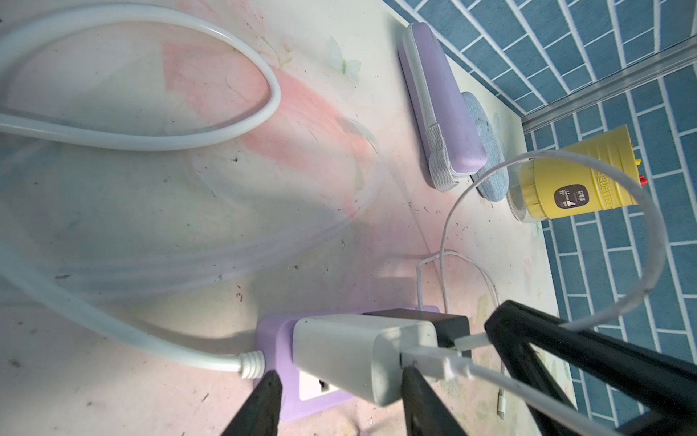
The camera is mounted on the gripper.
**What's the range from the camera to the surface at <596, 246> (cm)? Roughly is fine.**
53 centimetres

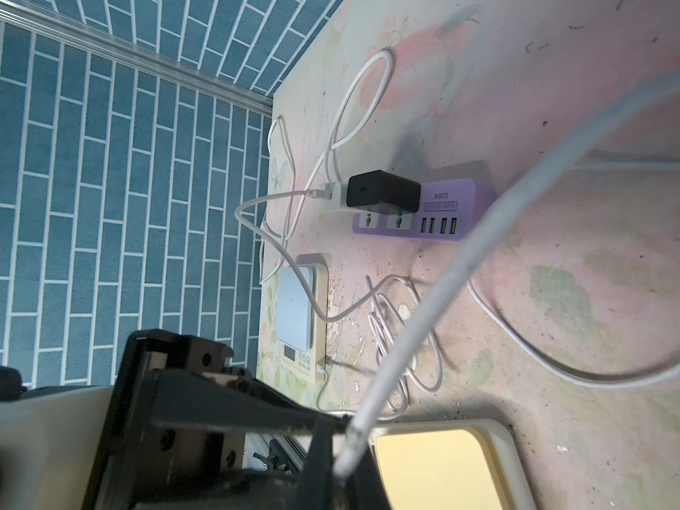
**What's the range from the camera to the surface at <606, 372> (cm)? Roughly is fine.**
18 centimetres

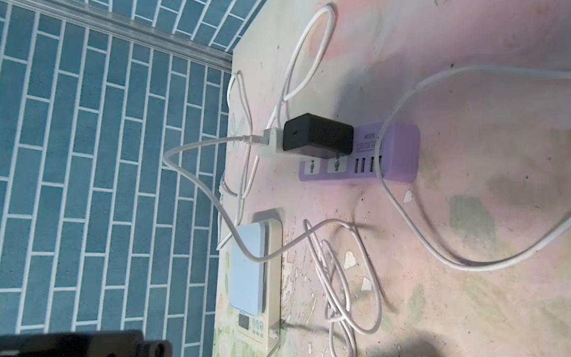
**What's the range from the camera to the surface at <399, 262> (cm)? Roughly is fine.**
28 centimetres

